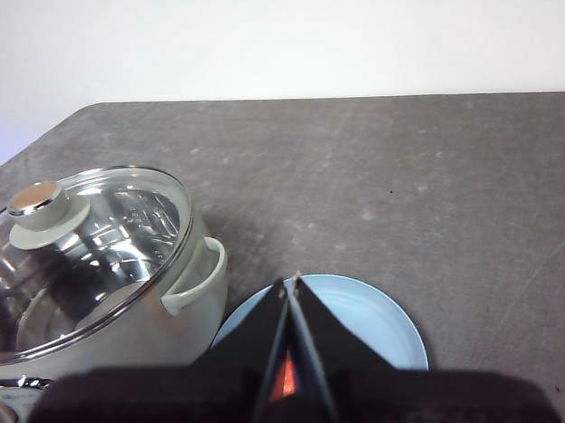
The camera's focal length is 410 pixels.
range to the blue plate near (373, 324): 40 cm
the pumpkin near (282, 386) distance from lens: 11 cm
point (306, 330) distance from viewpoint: 9 cm
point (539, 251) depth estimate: 44 cm
